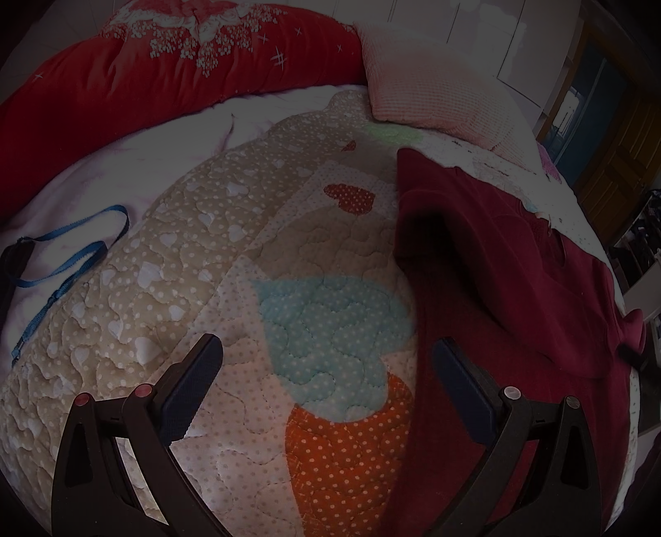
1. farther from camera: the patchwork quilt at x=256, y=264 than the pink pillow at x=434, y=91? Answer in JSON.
{"value": false}
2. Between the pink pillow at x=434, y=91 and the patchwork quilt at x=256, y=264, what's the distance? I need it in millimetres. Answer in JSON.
{"value_mm": 362}
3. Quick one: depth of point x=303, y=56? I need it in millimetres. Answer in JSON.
{"value_mm": 325}
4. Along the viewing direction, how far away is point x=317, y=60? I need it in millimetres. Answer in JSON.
{"value_mm": 353}
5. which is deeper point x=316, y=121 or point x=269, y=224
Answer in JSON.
{"value": "point x=316, y=121"}
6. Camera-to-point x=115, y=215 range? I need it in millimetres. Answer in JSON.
{"value_mm": 157}
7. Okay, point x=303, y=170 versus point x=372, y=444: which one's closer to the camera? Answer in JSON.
{"value": "point x=372, y=444"}
